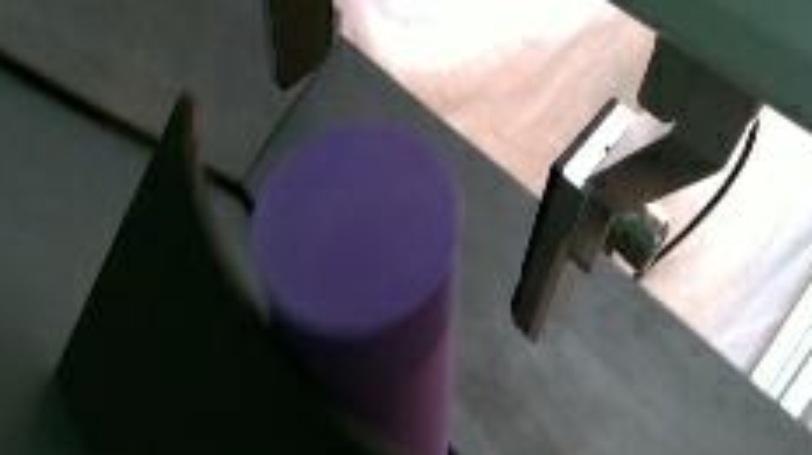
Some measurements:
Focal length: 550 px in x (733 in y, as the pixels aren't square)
What gripper opening do I need for the purple cylinder peg? Use a full sentence. -> A grasp on the purple cylinder peg requires a jaw opening of about 1.7 inches.
